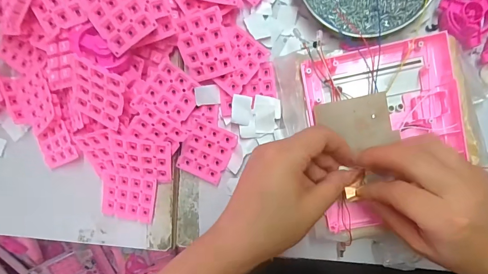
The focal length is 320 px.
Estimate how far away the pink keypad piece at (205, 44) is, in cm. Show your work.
Opposite edges: (194, 12), (215, 78)
Actual size ≈ 6.9 cm
Apparent size = √((215 - 194)² + (78 - 12)²) = 69 px
Distance = focal length · actual size / apparent size = 320 · 6.9 / 69 = 32.0 cm
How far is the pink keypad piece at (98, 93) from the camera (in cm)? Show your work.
Opposite edges: (75, 56), (116, 130)
Actual size ≈ 8.1 cm
Apparent size = √((116 - 75)² + (130 - 56)²) = 85 px
Distance = focal length · actual size / apparent size = 320 · 8.1 / 85 = 30.5 cm
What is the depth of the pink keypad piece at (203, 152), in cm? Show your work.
Opposite edges: (217, 126), (195, 176)
Actual size ≈ 5.9 cm
Apparent size = √((217 - 195)² + (176 - 126)²) = 55 px
Distance = focal length · actual size / apparent size = 320 · 5.9 / 55 = 34.3 cm
